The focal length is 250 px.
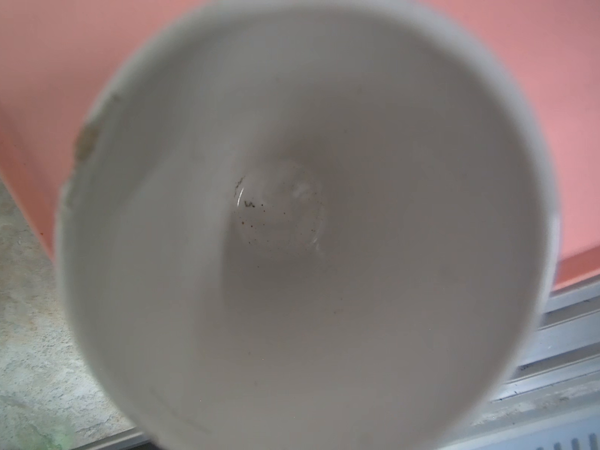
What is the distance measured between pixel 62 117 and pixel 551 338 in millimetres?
305

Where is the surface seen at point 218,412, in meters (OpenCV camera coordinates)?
(-0.020, 0.042, 0.057)

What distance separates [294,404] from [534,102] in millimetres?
174

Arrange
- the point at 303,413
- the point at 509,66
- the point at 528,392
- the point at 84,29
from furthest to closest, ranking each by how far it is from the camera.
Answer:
the point at 528,392, the point at 509,66, the point at 84,29, the point at 303,413

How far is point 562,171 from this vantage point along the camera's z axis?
15.3cm

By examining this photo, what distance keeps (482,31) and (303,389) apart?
0.550ft

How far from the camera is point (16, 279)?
13.4 cm

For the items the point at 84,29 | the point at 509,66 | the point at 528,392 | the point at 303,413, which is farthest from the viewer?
the point at 528,392

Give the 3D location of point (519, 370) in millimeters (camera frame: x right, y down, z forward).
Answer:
(136, 86, 174)

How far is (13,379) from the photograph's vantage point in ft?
0.477

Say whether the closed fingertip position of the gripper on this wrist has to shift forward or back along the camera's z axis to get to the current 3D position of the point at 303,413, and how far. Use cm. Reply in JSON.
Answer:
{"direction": "back", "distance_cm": 2.7}

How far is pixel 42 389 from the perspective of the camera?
14.9 centimetres

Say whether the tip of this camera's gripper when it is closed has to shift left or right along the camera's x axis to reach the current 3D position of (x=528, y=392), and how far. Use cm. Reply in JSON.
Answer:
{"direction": "right", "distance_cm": 15.5}

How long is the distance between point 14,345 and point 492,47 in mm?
321

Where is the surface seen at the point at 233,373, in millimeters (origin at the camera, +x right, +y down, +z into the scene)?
(-20, 40, 69)

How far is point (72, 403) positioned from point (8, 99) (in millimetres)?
185

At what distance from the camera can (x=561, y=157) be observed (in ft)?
0.498

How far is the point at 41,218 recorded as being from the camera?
122 millimetres

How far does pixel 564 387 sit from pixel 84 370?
12.25 inches

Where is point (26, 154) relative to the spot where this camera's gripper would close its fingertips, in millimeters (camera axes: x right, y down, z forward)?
(-137, -91, 29)

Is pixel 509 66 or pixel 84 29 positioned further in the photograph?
pixel 509 66

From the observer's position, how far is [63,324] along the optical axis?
0.142 metres

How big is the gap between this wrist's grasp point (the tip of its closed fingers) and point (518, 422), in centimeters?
18.8

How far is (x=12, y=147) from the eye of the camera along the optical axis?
119 millimetres

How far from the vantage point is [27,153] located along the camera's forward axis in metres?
0.121

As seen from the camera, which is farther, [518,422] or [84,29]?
[518,422]

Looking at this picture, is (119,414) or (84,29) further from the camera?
(119,414)
